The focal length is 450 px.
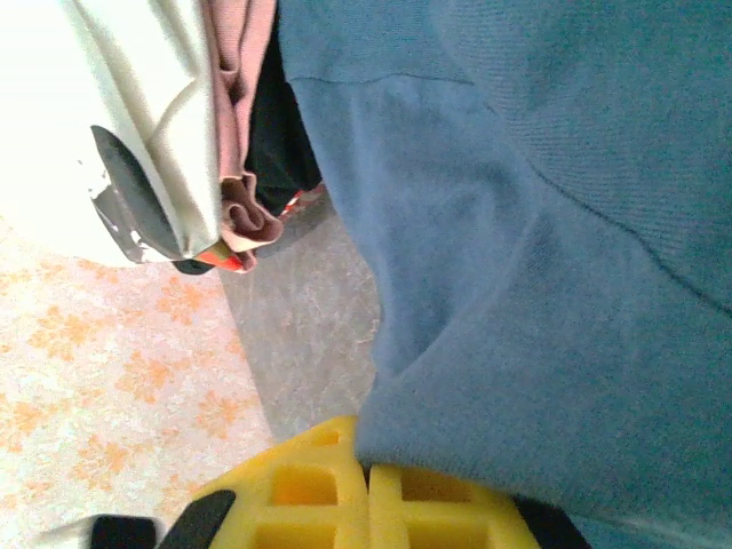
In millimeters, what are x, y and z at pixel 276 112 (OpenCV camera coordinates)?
(-36, -61, 172)

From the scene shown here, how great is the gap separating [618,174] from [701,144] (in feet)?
0.044

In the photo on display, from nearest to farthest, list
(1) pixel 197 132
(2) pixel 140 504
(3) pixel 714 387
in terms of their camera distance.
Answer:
1. (3) pixel 714 387
2. (1) pixel 197 132
3. (2) pixel 140 504

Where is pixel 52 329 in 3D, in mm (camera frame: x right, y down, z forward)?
(-337, 63, 468)

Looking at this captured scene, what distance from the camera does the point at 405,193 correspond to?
0.146 metres

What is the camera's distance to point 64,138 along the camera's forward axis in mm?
170

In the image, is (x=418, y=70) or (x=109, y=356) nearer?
(x=418, y=70)

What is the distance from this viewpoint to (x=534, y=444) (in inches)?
2.65

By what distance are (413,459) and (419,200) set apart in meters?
0.089

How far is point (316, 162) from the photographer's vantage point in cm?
17.9

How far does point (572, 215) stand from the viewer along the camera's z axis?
0.093 m

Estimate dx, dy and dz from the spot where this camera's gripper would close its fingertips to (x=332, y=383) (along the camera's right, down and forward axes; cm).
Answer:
(-2.4, 3.5, 18.6)

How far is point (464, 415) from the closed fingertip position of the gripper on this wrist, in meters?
0.029

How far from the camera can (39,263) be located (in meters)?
0.474

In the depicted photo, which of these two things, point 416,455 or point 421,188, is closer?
point 416,455

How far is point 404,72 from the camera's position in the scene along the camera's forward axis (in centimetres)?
13.9

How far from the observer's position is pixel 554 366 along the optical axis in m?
0.076

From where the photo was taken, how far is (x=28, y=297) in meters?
0.463

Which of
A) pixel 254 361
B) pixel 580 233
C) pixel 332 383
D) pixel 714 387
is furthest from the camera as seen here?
pixel 254 361

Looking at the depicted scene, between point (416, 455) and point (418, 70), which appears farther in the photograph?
point (418, 70)

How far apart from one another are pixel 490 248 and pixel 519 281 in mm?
34

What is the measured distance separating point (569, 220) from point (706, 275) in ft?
0.085

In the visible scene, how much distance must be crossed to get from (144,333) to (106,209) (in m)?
0.364

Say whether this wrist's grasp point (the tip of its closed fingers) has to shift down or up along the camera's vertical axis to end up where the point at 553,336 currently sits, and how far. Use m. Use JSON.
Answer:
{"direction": "up", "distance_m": 0.023}

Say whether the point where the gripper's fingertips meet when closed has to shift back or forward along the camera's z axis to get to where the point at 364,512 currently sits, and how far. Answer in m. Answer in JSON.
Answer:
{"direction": "back", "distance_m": 0.035}

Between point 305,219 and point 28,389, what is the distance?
0.400 m

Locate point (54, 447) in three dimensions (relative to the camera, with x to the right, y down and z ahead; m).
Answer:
(-0.322, 0.180, 0.450)
